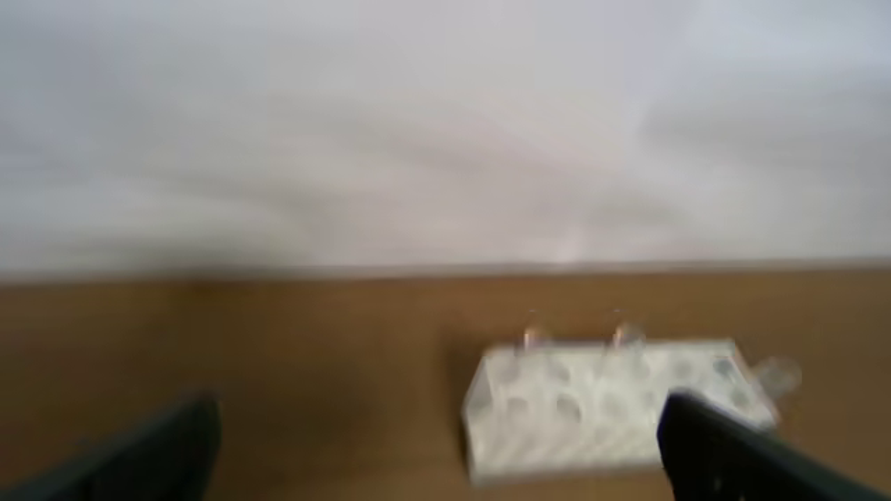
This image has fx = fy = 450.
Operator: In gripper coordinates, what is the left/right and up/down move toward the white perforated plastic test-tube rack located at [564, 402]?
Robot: Right 76mm, down 137mm.
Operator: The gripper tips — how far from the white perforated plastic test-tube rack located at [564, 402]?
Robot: Approximately 213mm.
